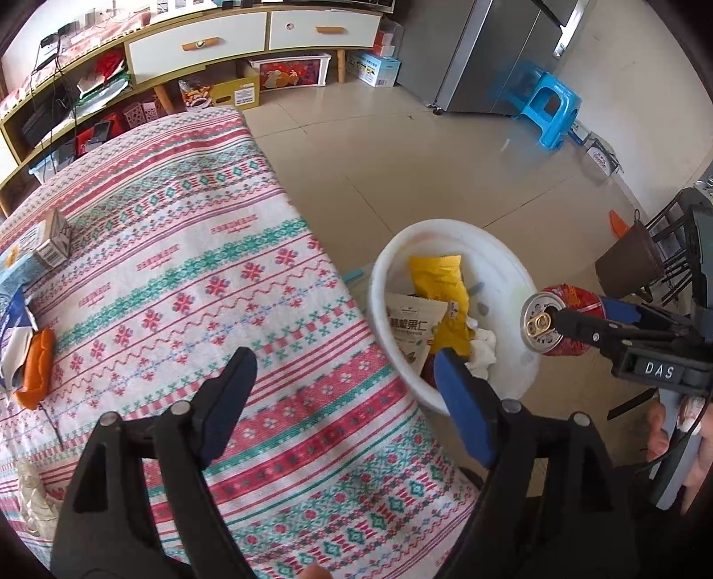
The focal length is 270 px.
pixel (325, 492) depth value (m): 0.13
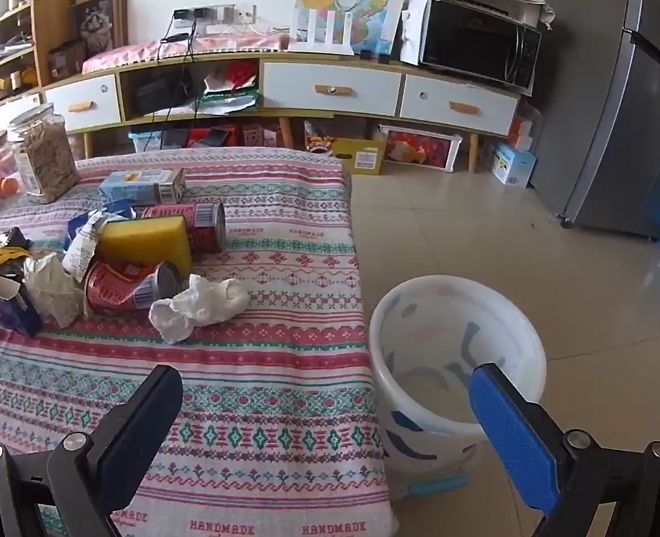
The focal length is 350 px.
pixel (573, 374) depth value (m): 0.64
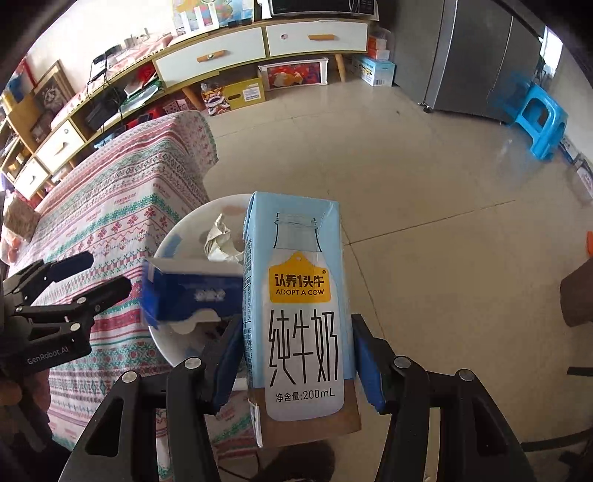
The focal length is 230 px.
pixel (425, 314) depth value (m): 0.47
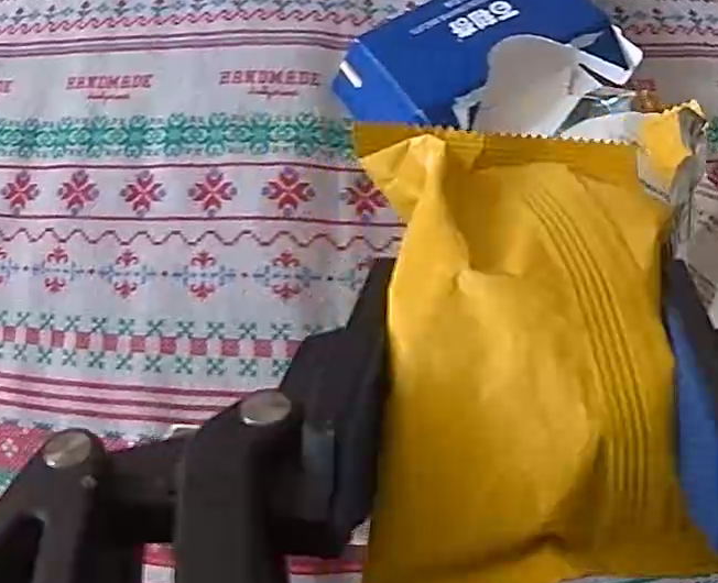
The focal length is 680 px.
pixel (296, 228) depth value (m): 0.24
